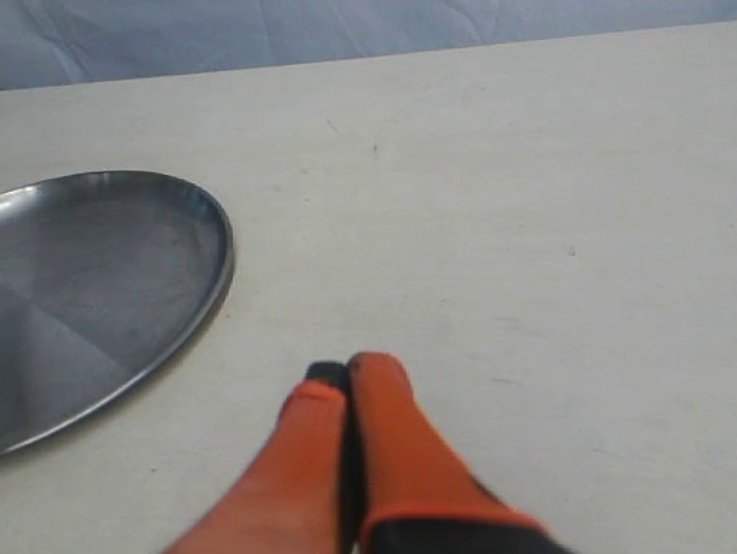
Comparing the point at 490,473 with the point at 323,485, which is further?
the point at 490,473

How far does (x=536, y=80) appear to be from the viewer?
57.3 cm

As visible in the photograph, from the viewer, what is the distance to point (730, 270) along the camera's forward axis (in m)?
0.374

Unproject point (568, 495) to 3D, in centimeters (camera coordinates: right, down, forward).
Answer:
(8.0, 8.6, 29.2)

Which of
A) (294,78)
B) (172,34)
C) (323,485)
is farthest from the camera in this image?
(172,34)

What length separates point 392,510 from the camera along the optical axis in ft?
0.252

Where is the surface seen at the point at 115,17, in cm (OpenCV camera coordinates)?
(-30.3, -31.0, 81.4)

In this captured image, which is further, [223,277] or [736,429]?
[223,277]

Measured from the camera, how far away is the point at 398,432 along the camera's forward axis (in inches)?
3.68

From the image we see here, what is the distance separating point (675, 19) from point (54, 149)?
23.66 inches

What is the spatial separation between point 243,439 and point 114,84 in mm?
504

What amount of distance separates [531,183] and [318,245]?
146 mm

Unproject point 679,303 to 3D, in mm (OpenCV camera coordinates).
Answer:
(156, 13, 362)

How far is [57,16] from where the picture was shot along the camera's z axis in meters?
0.826

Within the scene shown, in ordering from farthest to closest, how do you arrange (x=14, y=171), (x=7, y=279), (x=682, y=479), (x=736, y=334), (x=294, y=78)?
(x=294, y=78)
(x=14, y=171)
(x=7, y=279)
(x=736, y=334)
(x=682, y=479)

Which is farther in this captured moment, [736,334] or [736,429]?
[736,334]

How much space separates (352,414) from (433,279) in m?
0.301

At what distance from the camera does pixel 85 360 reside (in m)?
0.390

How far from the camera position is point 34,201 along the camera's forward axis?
51.4cm

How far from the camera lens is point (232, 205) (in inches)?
19.41

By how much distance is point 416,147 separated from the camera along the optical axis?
0.519 meters

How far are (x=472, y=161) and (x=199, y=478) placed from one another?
0.934 ft

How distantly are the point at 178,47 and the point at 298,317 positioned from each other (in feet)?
1.829
